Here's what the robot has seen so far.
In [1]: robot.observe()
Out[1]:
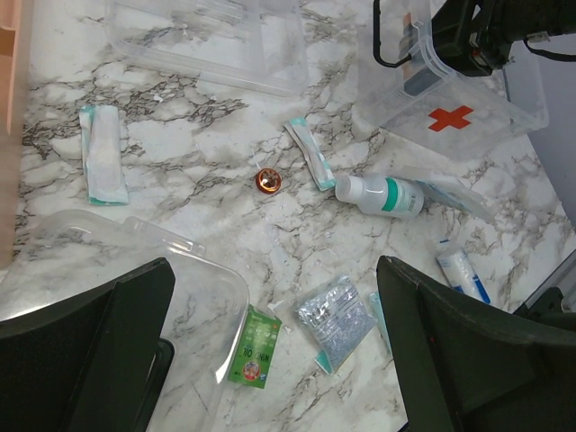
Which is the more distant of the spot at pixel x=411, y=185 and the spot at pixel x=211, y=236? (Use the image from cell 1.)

The spot at pixel x=411, y=185 sits farther back.

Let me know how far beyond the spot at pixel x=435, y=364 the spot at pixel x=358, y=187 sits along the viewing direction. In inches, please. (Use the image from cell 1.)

My estimate is 10.9 in.

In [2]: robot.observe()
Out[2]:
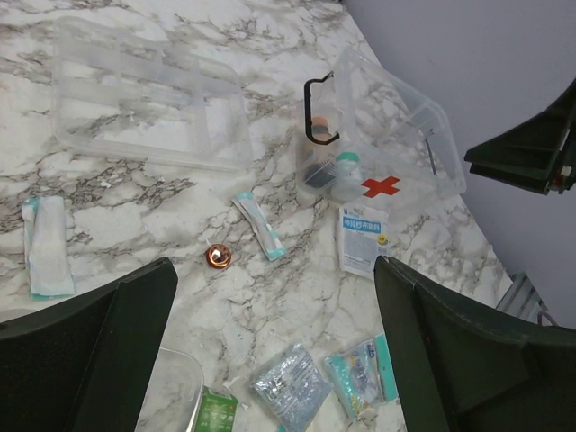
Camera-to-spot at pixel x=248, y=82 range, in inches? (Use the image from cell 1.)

14.6 in from the camera.

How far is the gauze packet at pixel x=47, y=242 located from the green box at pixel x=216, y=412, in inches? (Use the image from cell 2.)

Around 7.8 in.

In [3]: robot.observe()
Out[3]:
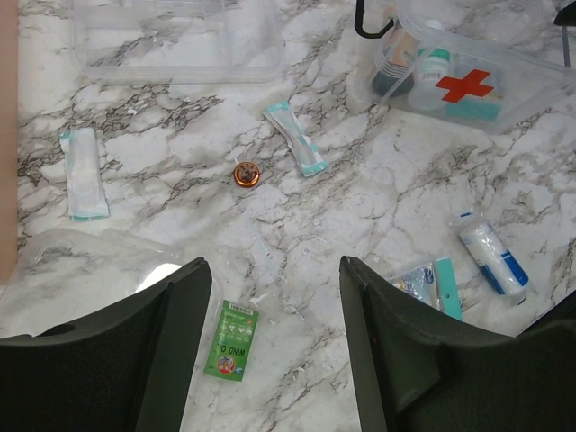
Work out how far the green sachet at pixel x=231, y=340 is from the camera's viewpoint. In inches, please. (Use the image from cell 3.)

That's 11.9 in.

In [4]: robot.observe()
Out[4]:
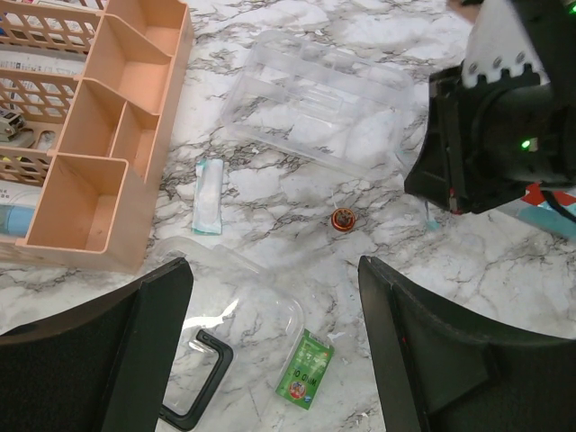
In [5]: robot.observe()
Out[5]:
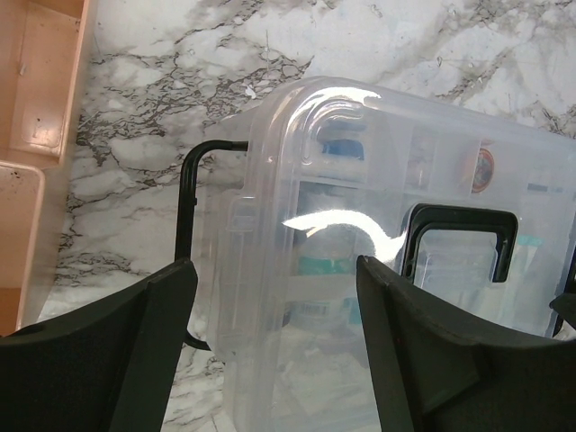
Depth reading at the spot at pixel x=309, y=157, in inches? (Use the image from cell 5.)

That's 4.9 in.

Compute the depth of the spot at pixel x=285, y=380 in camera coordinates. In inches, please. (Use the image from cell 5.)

Around 5.7 in.

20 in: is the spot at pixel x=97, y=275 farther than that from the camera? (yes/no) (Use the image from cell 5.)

no

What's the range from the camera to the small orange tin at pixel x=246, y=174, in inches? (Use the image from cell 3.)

Somewhere near 13.9 in.

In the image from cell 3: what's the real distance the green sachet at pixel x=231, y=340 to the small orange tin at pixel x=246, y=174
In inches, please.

Approximately 6.2 in.

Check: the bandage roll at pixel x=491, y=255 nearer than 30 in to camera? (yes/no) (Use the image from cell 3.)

yes

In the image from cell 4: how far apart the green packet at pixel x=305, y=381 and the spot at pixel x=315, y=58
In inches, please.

Around 15.4 in.

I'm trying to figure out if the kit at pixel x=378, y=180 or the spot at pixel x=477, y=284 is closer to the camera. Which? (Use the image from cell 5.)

The kit at pixel x=378, y=180 is closest.

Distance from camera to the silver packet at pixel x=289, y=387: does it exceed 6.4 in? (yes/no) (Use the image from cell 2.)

yes

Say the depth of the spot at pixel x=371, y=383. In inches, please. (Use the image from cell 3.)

It's 3.8 in away.

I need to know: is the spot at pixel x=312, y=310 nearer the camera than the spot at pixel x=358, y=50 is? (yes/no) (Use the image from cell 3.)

yes

